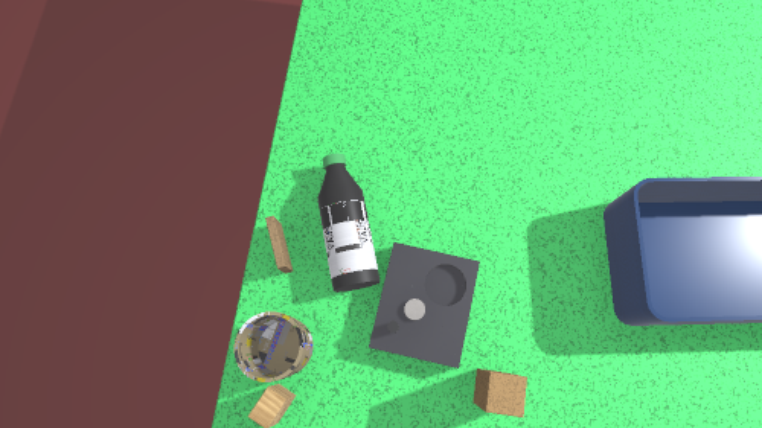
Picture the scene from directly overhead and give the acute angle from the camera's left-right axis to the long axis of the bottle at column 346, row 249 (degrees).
79
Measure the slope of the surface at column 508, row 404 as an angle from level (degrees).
0
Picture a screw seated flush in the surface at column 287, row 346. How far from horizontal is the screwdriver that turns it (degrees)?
90
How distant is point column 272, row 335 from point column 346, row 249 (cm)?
15.1
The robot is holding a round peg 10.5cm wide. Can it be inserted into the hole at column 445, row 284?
No.
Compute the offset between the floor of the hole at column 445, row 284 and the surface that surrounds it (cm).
1.1
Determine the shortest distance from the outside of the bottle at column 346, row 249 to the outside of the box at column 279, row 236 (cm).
5.0
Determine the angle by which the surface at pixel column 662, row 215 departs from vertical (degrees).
90
